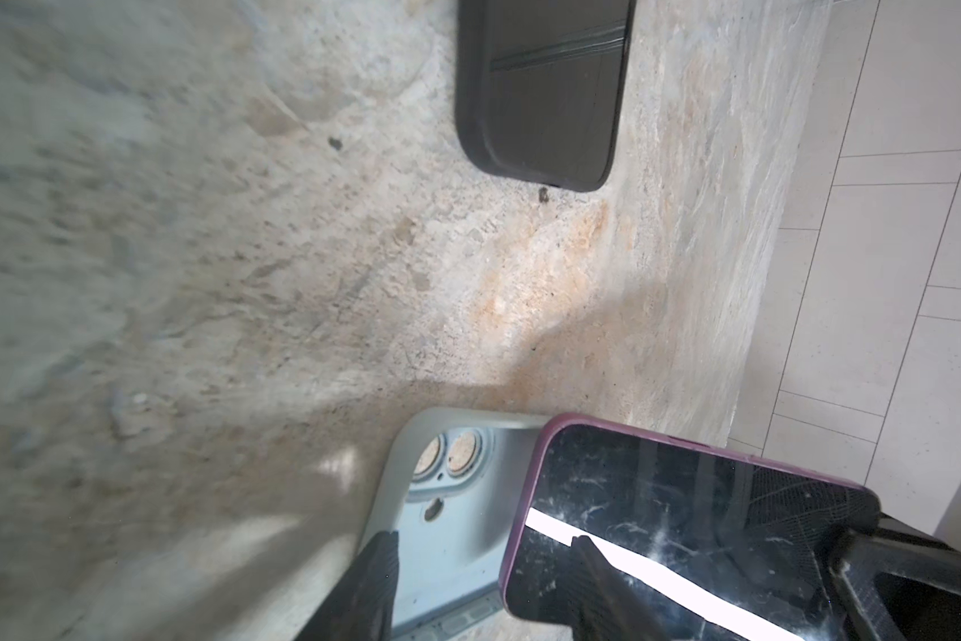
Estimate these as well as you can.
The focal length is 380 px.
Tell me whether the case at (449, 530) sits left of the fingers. Yes.
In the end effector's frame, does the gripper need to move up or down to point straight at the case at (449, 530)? Down.
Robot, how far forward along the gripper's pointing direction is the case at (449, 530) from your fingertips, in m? Approximately 0.027 m.
